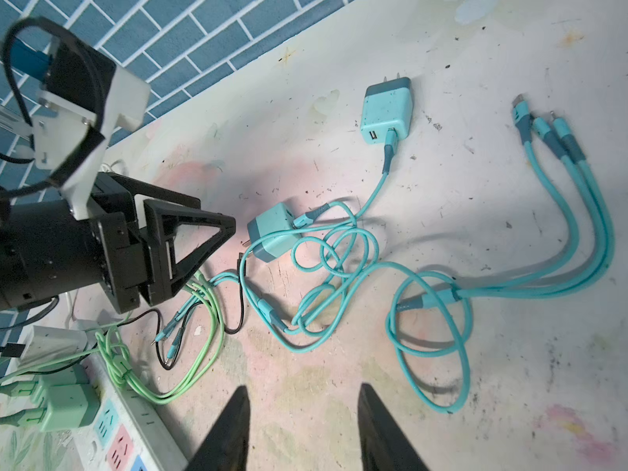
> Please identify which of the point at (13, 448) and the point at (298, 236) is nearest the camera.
The point at (298, 236)
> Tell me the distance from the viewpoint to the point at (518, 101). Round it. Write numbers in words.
Eight inches
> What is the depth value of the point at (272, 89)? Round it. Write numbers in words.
Fifteen inches
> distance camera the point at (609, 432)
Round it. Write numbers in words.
Five inches
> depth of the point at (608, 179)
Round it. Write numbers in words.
Seven inches
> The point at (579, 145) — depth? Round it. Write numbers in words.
Eight inches
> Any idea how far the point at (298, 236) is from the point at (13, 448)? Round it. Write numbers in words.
Twenty-three inches
